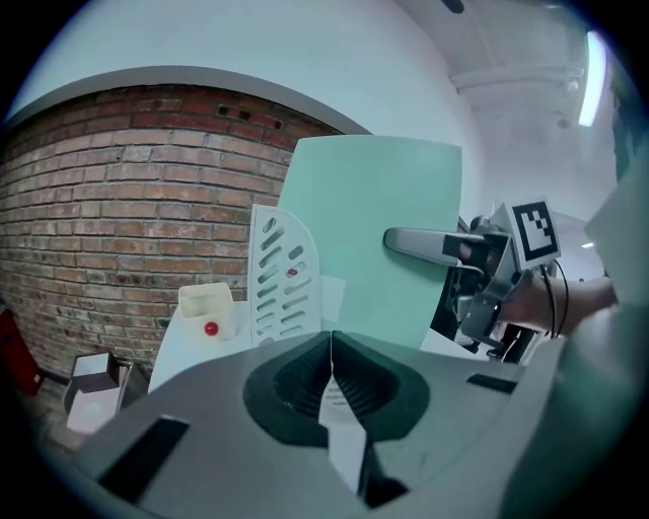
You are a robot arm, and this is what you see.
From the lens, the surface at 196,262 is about 42.2 centimeters away.
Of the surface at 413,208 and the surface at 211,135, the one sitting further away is the surface at 211,135.
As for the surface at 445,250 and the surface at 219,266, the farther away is the surface at 219,266.
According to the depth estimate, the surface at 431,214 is 14.0 centimeters from the camera.
